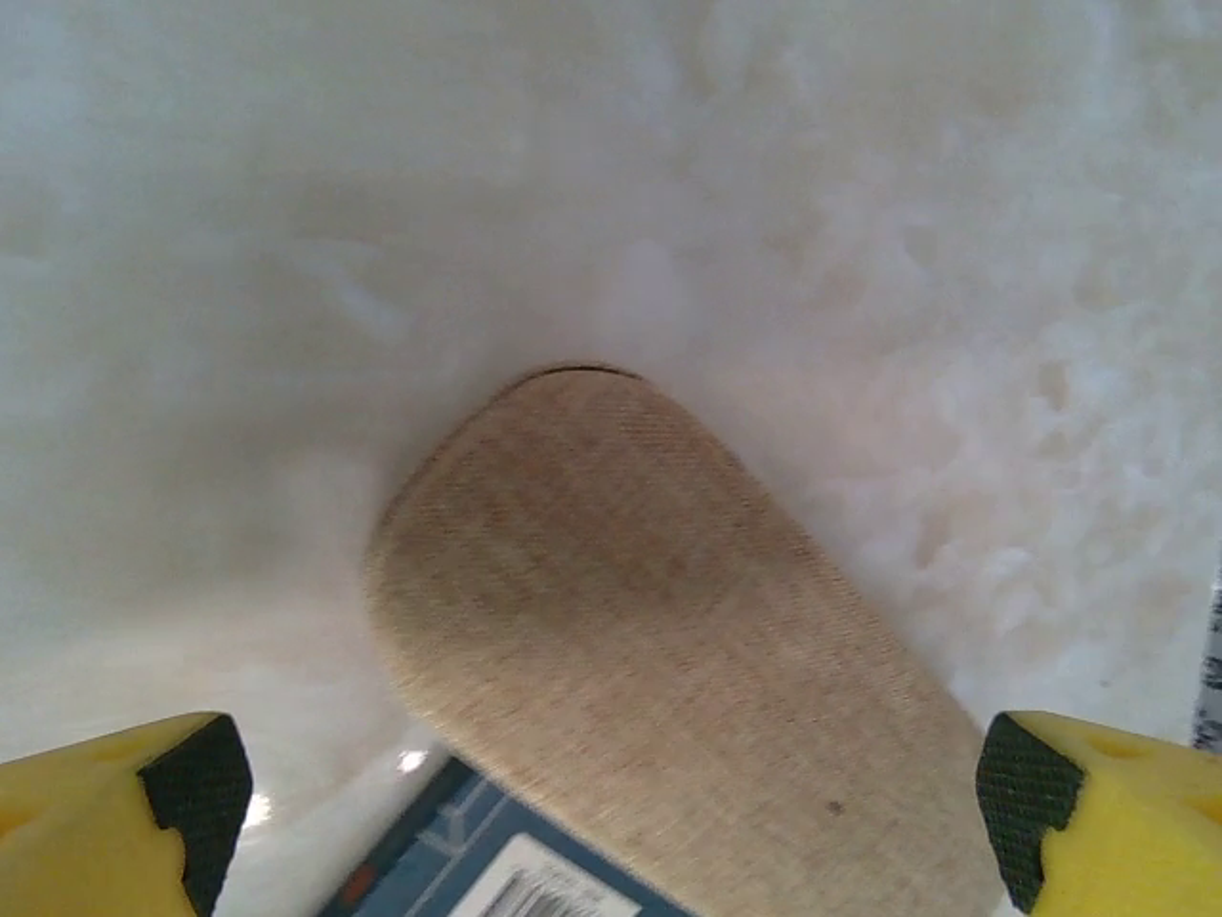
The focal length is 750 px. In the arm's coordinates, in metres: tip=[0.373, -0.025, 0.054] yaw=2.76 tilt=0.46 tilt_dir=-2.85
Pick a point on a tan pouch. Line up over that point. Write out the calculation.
Tan pouch: at (650, 631)
Where the gripper would land: (530, 634)
Gap right in the picture: about 0.023 m
Gap up in the picture: about -0.003 m
Picture right, in the arm's axes = (cos(yaw), sin(yaw)) = (cos(2.76), sin(2.76)) = (-0.928, 0.372)
Picture up, in the arm's axes = (-sin(yaw), cos(yaw)) = (-0.372, -0.928)
Move = gap right * picture right + gap up * picture up = 0.023 * (-0.928, 0.372) + (-0.003) * (-0.372, -0.928) = (-0.020, 0.011) m
New position = tip + move = (0.373, -0.025) + (-0.020, 0.011) = (0.353, -0.014) m
Length of the move = sqrt((-0.020)^2 + 0.011^2) = 0.023 m
Lined up before moving (within 0.02 m)? 0.023 >= 0.02, so no
